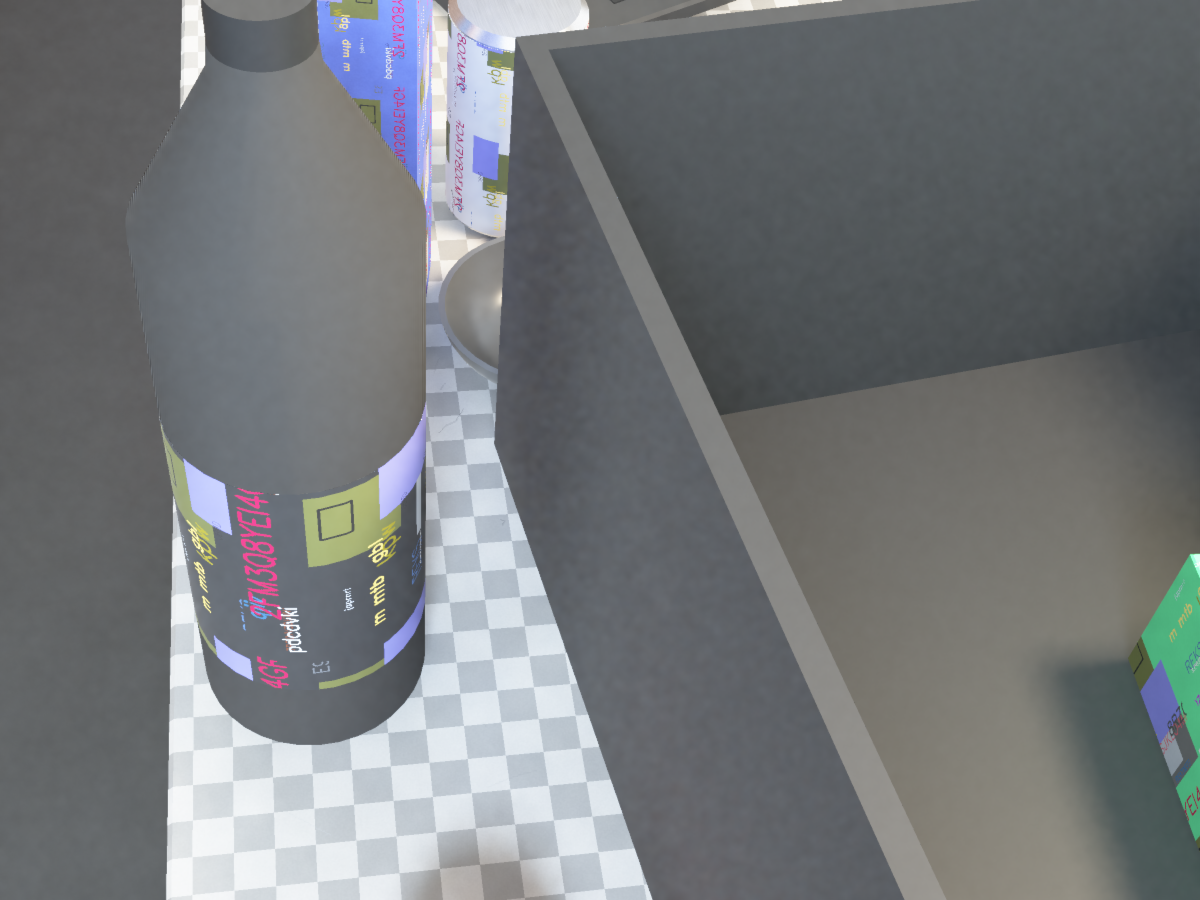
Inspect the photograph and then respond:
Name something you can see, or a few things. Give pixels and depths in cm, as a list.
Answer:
- bottle (289, 378): 47.1 cm

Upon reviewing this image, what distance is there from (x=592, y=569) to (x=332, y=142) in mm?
213

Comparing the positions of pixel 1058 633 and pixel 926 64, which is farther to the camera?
pixel 1058 633

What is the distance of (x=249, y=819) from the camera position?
605mm

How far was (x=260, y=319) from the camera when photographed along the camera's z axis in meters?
0.452

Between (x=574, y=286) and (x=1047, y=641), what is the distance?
0.907 ft

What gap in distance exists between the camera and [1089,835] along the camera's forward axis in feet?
2.058

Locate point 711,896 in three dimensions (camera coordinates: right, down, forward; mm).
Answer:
(36, 144, 521)

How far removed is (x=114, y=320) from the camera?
183.6 cm

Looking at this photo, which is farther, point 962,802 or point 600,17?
point 600,17

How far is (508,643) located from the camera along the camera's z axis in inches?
26.22

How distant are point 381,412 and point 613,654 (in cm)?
14.3

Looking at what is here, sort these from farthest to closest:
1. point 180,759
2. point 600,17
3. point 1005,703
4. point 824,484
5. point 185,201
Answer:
point 600,17, point 824,484, point 1005,703, point 180,759, point 185,201

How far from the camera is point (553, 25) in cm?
74.3

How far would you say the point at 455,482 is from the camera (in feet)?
2.360

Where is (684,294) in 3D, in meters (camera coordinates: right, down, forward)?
(0.036, -0.066, 0.684)

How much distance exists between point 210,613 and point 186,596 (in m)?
0.091

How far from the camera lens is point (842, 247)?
0.692 metres
